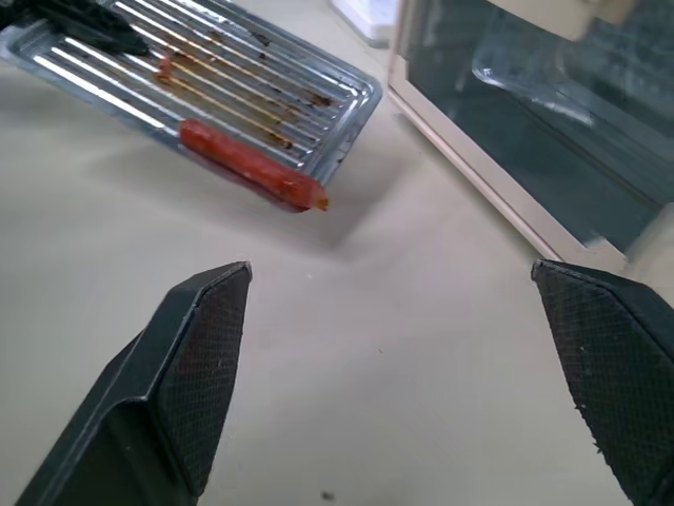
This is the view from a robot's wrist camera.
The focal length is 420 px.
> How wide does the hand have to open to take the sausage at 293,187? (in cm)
1.8
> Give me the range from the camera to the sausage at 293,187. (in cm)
25.2
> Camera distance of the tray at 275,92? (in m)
0.306
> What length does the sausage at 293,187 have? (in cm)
10.3
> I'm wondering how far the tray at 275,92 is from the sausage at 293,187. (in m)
0.097
